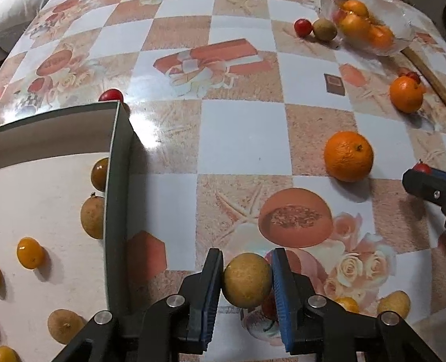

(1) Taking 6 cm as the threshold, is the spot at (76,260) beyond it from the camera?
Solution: Yes
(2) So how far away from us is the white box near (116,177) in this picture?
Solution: 13.6 cm
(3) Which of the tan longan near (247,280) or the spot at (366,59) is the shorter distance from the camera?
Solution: The tan longan near (247,280)
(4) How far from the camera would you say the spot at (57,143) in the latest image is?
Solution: 16.6 cm
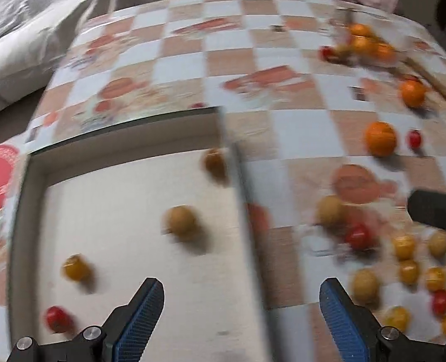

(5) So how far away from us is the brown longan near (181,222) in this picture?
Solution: 17.7 cm
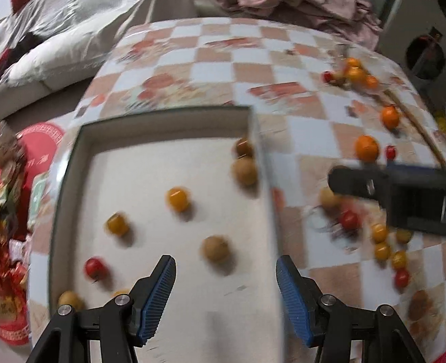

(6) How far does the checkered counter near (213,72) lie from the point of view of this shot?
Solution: 29.8 cm
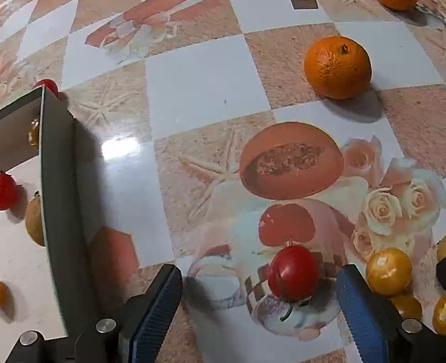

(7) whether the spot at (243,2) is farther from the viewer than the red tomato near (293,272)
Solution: Yes
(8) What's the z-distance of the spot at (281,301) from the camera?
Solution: 11.9 cm
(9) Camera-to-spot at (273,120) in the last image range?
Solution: 14.7 cm
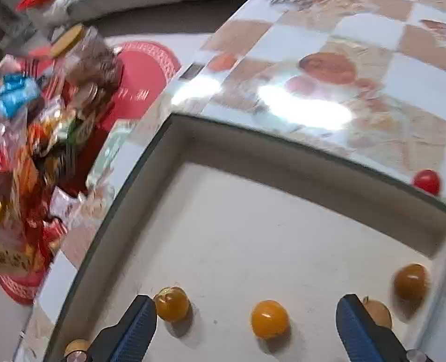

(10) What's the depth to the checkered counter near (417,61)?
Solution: 20.3 cm
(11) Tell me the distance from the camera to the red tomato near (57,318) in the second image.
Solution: 14.7 cm
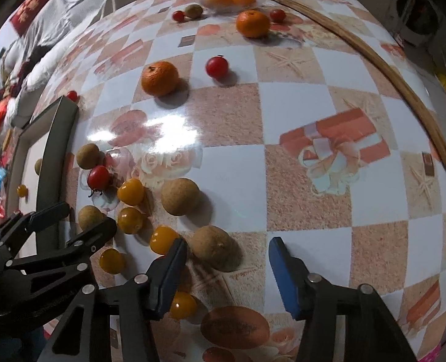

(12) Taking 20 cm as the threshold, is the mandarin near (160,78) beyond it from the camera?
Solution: No
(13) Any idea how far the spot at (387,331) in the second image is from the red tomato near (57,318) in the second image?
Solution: 21.1 cm
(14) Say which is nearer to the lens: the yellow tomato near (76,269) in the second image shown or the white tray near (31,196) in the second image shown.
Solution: The yellow tomato
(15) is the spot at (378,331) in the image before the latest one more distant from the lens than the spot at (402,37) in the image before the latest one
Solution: No
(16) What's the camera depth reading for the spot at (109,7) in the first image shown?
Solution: 23.8 cm
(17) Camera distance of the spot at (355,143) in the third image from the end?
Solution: 13.9 cm
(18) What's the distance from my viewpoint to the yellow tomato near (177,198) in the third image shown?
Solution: 18.0 cm
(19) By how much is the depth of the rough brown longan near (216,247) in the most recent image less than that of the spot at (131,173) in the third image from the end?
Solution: 3.7 cm
